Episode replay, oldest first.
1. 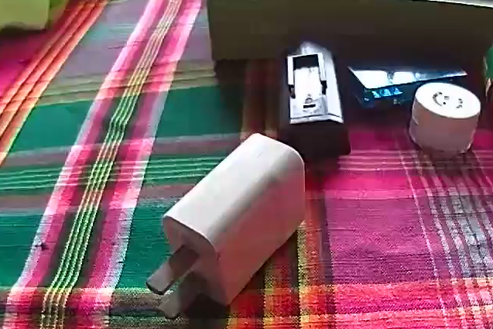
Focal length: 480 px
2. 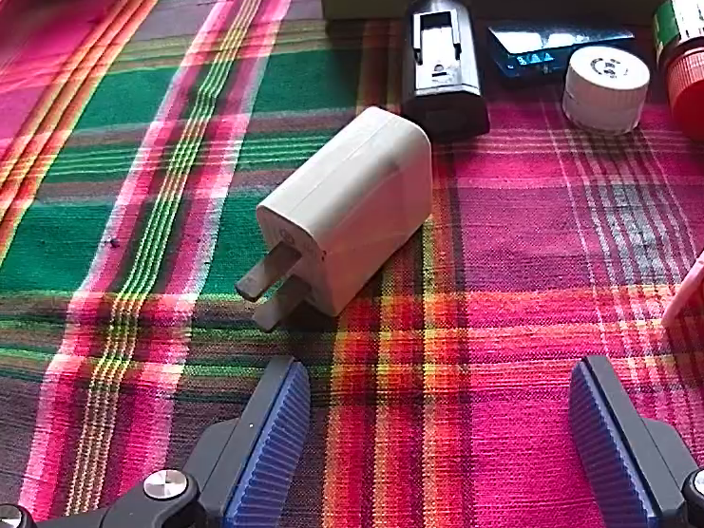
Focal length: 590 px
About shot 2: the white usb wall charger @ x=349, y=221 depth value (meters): 0.12
